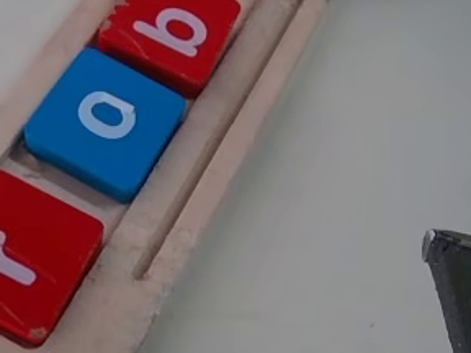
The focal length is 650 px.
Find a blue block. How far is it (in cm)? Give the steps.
Pixel: (105, 121)
Edges: (49, 93), (159, 153)
Apparent span = sqrt((159 - 49)^2 + (153 - 93)^2) = 125 px
Actual span ≈ 3.2 cm
Depth = focal length * actual span / apparent span = 650 * 3.2 / 125 = 16.6 cm
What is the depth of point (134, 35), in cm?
17.2
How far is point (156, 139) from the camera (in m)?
0.161
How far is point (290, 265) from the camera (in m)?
0.159
